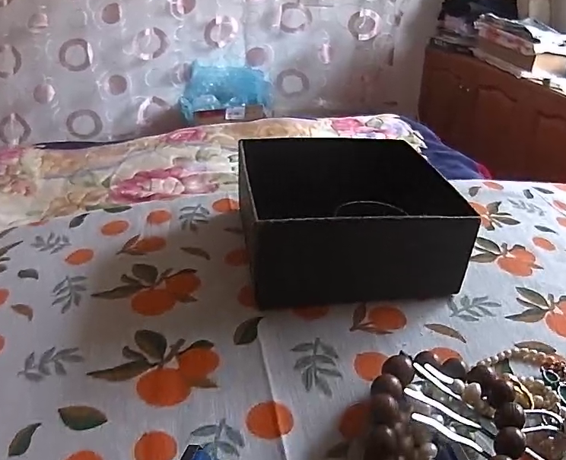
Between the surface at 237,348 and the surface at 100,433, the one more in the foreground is the surface at 100,433.
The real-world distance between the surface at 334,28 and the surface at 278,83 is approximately 0.359 meters.
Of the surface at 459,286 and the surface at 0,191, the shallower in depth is the surface at 459,286.
